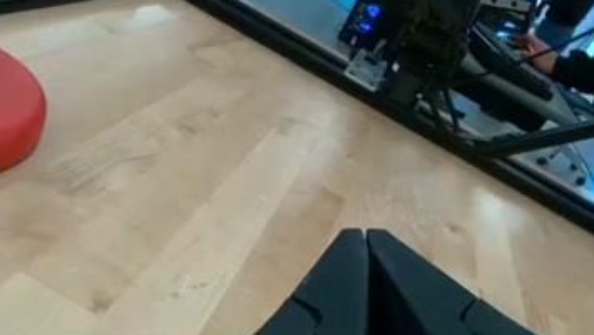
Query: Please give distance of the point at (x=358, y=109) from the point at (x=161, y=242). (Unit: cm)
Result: 43.0
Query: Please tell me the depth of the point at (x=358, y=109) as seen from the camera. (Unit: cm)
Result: 72.0
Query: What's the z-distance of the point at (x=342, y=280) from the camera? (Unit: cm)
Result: 8.1
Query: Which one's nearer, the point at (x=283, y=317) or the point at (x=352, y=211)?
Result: point at (x=283, y=317)
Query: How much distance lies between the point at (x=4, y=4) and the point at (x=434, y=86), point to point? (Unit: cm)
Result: 53.3
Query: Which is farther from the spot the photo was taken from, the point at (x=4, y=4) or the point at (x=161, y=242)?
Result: point at (x=4, y=4)
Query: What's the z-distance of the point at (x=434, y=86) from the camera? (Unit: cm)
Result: 76.0
